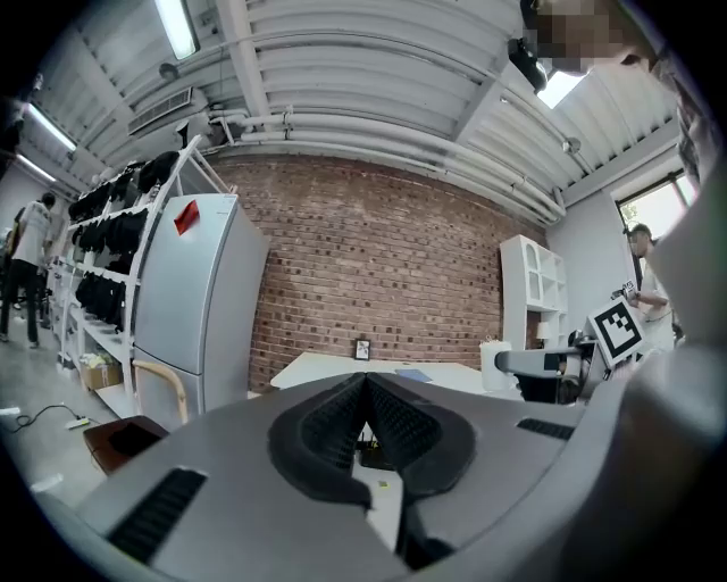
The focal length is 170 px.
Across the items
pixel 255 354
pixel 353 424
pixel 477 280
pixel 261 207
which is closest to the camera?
pixel 353 424

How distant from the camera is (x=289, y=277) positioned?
1224mm

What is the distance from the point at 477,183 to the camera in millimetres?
1442

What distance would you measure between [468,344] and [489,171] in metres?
1.747

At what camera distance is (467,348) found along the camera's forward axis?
4.368ft

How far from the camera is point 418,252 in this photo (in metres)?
1.388

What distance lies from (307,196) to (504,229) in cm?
215.1

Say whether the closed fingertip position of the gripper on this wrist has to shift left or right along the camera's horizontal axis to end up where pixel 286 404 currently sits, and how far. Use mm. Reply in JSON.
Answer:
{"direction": "left", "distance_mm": 42}

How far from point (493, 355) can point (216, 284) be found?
97.2 cm

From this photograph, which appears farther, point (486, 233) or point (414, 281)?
point (486, 233)

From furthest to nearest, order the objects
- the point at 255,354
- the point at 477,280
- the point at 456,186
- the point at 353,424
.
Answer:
the point at 456,186, the point at 477,280, the point at 255,354, the point at 353,424

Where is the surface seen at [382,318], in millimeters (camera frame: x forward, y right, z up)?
(1272, 143, -206)

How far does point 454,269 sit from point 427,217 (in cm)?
53.8

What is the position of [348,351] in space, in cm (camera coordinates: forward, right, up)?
(120.6, -10.9, -43.9)

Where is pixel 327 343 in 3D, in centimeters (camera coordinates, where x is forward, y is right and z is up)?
(119.5, -25.5, -37.8)

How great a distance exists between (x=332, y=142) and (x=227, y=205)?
1.151m

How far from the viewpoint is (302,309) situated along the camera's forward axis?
1.206 metres

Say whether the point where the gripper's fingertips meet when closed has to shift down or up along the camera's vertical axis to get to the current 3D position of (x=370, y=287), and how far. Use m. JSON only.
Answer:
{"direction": "up", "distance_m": 0.087}

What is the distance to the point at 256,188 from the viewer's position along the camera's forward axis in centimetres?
129.2

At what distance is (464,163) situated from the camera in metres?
1.312

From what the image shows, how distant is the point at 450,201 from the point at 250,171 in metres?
2.029

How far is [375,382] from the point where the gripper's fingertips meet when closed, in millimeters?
15

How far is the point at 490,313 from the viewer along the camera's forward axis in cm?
141.2

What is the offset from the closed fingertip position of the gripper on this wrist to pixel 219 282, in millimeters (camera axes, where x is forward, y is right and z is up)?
(564, -683, 96)

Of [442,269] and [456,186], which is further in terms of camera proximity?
[456,186]

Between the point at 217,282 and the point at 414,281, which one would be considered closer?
the point at 217,282

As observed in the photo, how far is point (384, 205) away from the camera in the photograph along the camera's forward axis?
4.646ft
